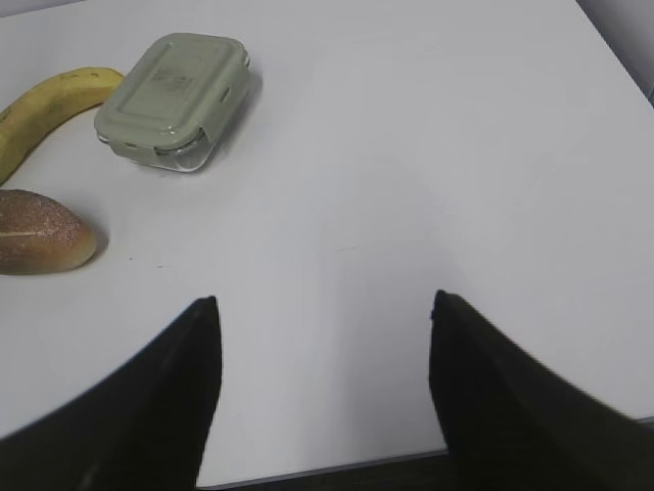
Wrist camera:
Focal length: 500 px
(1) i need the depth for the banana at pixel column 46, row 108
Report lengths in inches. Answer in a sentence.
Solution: In camera coordinates, the banana at pixel column 46, row 108 has a depth of 19.8 inches.
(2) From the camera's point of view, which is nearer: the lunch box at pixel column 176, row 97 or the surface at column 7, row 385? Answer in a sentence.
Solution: When the lunch box at pixel column 176, row 97 and the surface at column 7, row 385 are compared by distance to the camera, the closer is the surface at column 7, row 385.
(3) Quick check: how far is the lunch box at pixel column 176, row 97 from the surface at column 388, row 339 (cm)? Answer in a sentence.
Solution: The direct distance between the lunch box at pixel column 176, row 97 and the surface at column 388, row 339 works out to 26.7 centimetres.
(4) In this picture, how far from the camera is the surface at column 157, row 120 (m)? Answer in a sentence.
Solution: The surface at column 157, row 120 lies at roughly 0.417 metres from the camera.
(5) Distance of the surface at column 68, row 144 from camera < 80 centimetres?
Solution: Yep.
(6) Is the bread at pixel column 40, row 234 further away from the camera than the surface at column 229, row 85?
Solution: Nope.
